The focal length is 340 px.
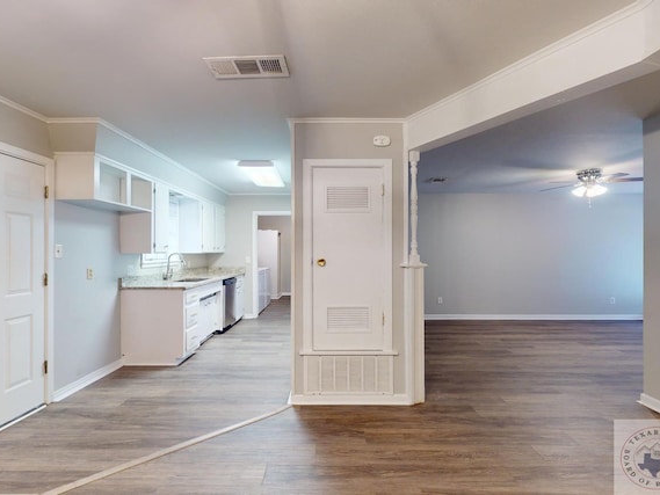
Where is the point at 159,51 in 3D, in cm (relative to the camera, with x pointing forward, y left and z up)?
(188, 93, 107)

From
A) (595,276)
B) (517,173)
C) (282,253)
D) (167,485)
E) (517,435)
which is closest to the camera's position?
(167,485)

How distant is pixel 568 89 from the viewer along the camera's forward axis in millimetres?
1781

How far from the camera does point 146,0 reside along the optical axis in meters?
1.49

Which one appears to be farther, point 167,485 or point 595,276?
point 595,276

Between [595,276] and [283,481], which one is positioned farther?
[595,276]

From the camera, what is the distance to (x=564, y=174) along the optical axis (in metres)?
4.99

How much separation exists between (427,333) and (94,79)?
522cm

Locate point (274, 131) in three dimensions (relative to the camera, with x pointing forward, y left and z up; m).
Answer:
(3.16, 0.51, 1.06)

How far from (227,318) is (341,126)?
4014 mm

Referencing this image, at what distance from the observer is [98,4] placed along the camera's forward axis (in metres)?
1.51

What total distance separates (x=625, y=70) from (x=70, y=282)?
165 inches

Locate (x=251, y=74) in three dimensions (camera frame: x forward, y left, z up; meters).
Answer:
(2.13, 0.49, 1.07)

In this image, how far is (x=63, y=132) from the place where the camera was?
9.61 ft

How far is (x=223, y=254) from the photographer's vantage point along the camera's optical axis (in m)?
6.64

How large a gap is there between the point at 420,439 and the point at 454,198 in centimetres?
508

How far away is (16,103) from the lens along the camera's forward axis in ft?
8.50

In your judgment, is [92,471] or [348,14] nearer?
[348,14]

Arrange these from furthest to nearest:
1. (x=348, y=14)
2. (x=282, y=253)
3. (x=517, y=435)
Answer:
1. (x=282, y=253)
2. (x=517, y=435)
3. (x=348, y=14)

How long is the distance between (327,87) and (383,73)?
386 millimetres

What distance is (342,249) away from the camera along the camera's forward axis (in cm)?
295

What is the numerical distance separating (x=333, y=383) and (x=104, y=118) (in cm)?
298

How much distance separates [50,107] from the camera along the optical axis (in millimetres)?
2656
